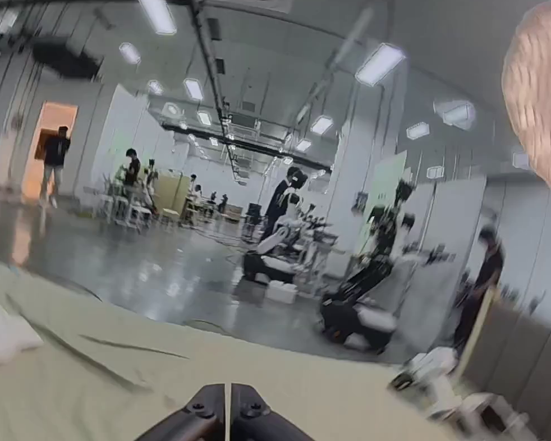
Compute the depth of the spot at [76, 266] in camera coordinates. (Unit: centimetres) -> 248.0cm.
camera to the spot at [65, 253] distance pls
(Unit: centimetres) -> 273.2cm.
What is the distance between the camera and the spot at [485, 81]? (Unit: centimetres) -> 523.1cm.
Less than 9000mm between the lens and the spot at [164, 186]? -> Yes.
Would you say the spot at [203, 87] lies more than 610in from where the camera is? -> No.
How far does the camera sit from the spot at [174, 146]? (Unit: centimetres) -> 703.1cm.
